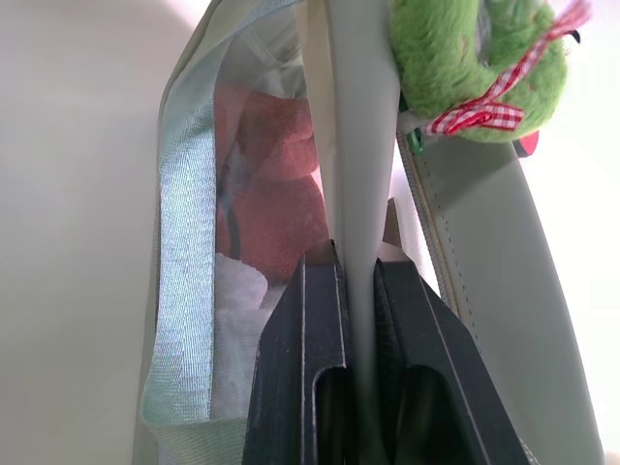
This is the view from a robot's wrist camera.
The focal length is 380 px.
Question: Compute the depth of the red-and-white gingham ribbon at 485,103 in camera coordinates. Measure in centimetres. Leave out the unit.
Answer: 9.0

Question: Compute the depth of the point at 217,51 in camera coordinates. Measure in centimetres. Leave out the unit.
Answer: 12.2

Question: Compute the depth of the point at 370,323 in camera coordinates. Measure in centimetres. Leave out the unit.
Answer: 7.0

